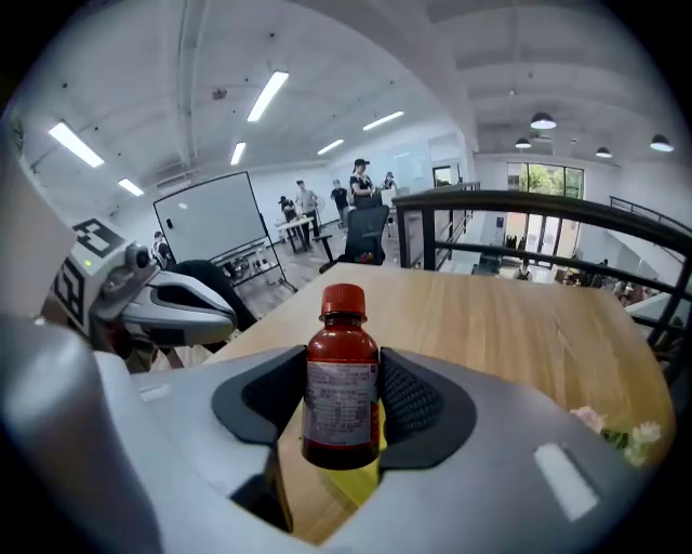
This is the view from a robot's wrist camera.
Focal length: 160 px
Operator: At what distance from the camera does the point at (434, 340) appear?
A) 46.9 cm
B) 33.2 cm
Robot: B
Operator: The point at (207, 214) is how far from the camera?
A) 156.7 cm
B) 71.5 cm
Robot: A
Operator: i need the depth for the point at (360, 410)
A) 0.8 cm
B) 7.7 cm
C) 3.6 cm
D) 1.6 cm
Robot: B
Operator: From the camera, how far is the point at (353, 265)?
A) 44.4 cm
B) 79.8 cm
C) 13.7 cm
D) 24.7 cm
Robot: B
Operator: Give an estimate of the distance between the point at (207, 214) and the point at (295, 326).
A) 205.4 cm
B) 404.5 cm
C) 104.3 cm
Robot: A
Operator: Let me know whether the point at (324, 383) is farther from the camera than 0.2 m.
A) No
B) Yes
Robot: A
